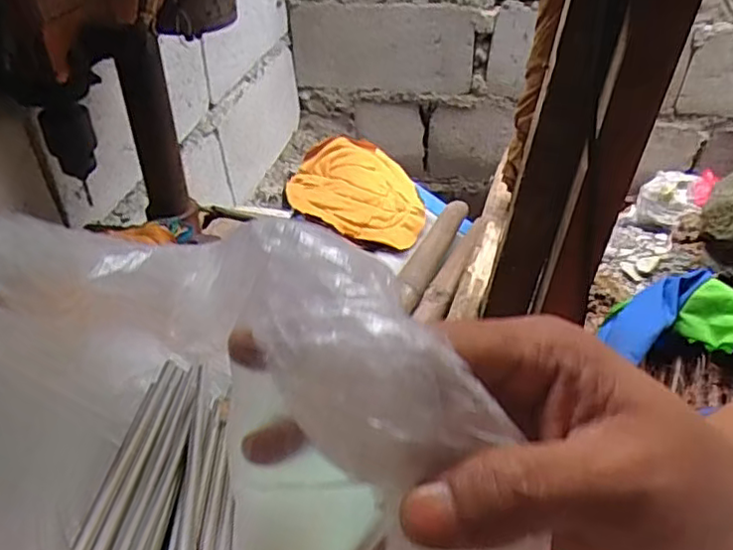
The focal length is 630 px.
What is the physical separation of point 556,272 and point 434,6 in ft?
3.335

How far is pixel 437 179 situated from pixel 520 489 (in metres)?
1.452

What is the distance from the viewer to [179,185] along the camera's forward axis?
73.5 cm

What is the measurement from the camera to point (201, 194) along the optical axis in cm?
111.2

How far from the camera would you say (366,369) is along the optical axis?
16.9 cm

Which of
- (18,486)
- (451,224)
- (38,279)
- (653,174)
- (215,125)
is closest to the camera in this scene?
(18,486)

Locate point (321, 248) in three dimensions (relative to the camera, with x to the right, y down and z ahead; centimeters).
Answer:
(-1.4, -0.8, 19.3)

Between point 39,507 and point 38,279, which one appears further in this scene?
point 38,279

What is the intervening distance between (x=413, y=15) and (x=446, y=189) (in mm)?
411

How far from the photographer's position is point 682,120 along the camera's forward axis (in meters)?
1.380

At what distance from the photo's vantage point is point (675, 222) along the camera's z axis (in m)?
1.329

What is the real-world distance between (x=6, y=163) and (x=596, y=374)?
0.681 m

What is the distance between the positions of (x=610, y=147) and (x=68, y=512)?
1.419 ft

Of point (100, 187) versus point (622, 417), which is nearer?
point (622, 417)

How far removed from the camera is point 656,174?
1445 millimetres

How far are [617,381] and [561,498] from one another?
4.1 cm

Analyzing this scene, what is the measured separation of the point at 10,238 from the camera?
0.842 feet

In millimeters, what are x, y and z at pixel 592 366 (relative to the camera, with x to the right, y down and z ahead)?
(63, 26, 178)

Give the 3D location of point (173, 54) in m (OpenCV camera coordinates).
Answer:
(-0.296, -0.338, 0.969)

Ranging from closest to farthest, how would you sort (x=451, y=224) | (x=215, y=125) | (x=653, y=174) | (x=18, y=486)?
(x=18, y=486)
(x=451, y=224)
(x=215, y=125)
(x=653, y=174)

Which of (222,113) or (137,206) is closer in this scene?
(137,206)

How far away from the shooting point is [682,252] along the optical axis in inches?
49.46

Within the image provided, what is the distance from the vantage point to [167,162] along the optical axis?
71.1 cm
